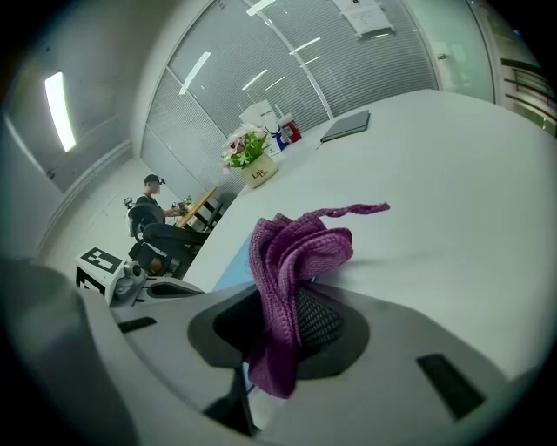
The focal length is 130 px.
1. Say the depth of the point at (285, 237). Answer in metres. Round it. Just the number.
0.10
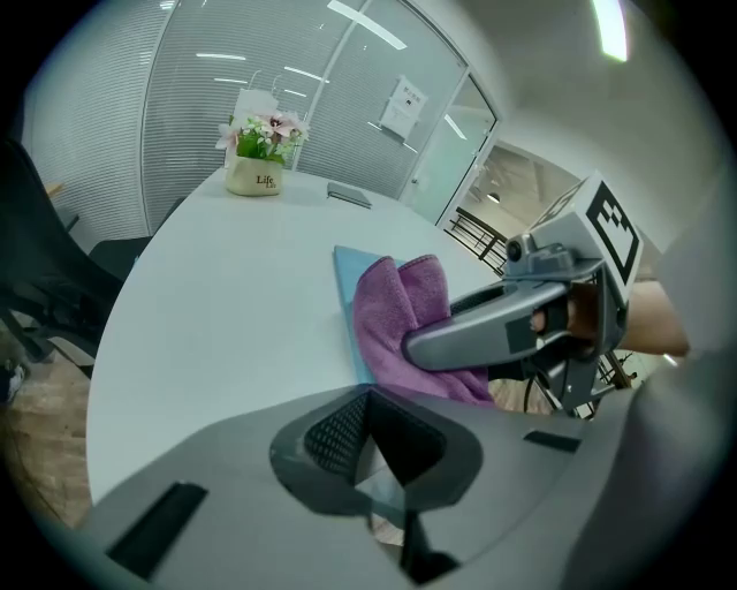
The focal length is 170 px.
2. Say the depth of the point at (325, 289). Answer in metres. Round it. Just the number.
0.18
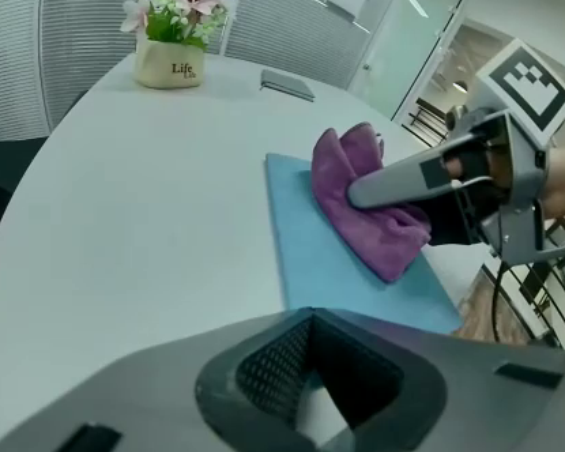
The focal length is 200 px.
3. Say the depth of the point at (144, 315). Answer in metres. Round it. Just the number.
0.10
